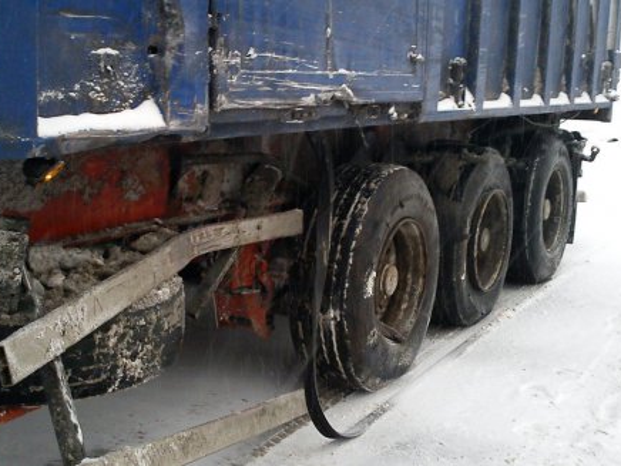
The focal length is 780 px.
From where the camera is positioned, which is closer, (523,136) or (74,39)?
(74,39)

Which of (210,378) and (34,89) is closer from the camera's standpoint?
(34,89)

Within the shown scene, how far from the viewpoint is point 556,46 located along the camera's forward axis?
5775 mm

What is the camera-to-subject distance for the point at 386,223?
3622 millimetres

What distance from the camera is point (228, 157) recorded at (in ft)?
9.27

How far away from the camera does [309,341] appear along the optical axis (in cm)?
340

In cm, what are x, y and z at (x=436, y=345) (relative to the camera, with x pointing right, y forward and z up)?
(74, 465, -67)

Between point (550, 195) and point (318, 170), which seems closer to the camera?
point (318, 170)

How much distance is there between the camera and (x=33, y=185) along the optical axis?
2.02 meters

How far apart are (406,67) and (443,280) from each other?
5.32 feet

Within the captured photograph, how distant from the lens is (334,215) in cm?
343

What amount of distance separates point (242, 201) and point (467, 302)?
2286 millimetres

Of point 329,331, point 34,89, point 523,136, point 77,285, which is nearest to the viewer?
point 34,89

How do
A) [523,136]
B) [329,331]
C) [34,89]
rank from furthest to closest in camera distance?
1. [523,136]
2. [329,331]
3. [34,89]

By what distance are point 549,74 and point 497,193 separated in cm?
110

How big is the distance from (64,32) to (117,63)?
177 mm

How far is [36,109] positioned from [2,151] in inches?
5.1

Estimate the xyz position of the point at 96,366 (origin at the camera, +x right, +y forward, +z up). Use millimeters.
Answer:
(-620, 2216, -388)

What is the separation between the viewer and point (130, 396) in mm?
3650

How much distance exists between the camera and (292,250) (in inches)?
134

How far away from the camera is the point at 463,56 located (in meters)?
4.35

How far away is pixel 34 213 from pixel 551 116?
5.03m

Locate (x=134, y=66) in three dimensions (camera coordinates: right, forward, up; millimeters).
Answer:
(-459, 2003, 435)
